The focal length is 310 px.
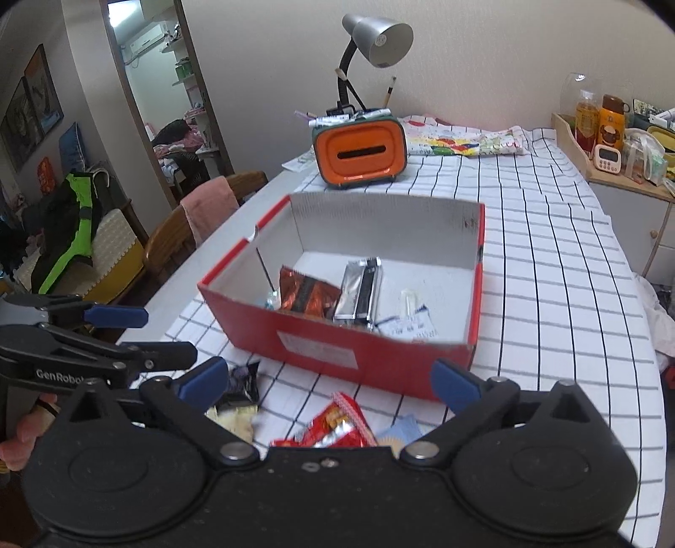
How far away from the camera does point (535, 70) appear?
61.6 centimetres

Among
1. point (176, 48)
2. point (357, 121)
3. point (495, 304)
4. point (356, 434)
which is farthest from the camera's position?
point (176, 48)

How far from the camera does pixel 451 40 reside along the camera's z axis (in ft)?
2.205

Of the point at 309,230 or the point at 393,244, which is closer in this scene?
the point at 393,244

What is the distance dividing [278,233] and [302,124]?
79.8cm

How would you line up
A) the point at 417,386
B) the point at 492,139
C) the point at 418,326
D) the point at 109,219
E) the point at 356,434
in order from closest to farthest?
the point at 356,434, the point at 417,386, the point at 418,326, the point at 492,139, the point at 109,219

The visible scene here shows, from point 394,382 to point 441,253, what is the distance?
207 mm

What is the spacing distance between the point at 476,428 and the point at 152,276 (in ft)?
2.473

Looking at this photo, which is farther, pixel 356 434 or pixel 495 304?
pixel 495 304

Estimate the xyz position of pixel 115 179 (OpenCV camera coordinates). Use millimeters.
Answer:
(-1407, -697, 1598)

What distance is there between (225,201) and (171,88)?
3.493 metres

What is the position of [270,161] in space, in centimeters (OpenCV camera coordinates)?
(-25.4, -52.0, 121.3)

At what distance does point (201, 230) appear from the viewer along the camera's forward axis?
79.9cm

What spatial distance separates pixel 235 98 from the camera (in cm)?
105.0

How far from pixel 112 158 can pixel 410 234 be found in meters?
2.035

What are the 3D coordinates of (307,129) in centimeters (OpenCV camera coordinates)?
(-8.9, -57.8, 105.0)

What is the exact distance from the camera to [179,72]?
2326 mm

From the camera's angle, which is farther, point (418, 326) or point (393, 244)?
point (393, 244)

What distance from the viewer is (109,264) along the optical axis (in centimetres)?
154.8

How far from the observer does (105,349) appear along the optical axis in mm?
132

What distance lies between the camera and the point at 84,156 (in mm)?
1533

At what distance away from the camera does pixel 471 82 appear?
29.27 inches

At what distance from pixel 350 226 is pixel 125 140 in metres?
2.023
